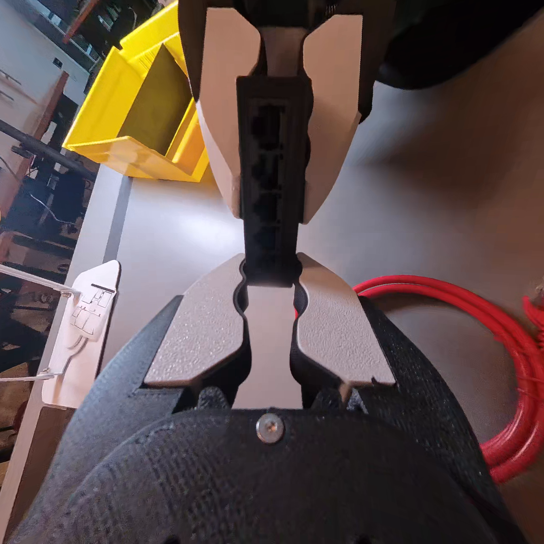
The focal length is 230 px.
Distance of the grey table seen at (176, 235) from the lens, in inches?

13.0 in.

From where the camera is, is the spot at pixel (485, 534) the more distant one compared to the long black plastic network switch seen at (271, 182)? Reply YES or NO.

NO.

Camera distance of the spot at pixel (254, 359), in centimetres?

21.0 cm.

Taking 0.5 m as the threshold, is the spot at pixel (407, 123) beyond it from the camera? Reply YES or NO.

NO.

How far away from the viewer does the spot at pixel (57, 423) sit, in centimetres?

34.3 cm.

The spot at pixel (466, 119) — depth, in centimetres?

17.7 cm.

